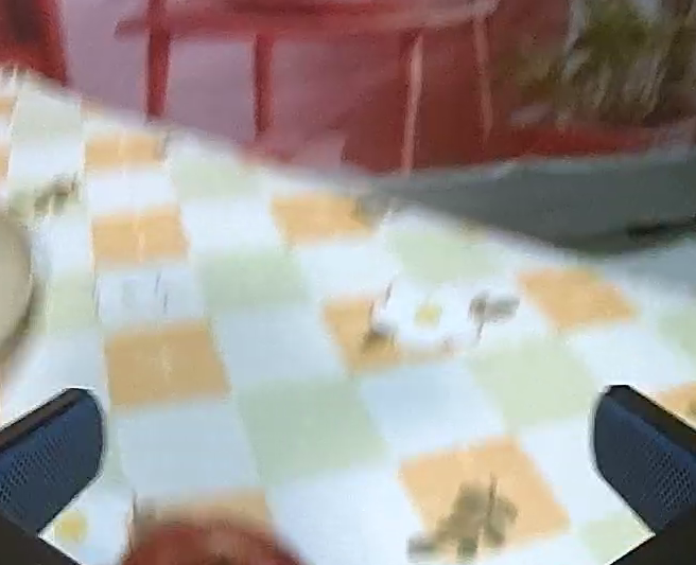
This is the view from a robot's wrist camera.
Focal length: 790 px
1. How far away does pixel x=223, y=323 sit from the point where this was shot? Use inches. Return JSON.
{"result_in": 15.6}
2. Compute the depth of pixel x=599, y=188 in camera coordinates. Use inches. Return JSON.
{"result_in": 46.0}
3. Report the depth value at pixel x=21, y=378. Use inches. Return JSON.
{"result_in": 14.0}
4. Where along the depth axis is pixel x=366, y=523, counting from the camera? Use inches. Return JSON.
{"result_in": 11.9}
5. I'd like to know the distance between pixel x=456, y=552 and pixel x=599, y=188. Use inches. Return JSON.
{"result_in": 38.3}
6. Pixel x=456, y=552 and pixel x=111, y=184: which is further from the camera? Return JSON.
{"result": "pixel x=111, y=184"}
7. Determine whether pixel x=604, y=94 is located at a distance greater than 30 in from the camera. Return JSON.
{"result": true}
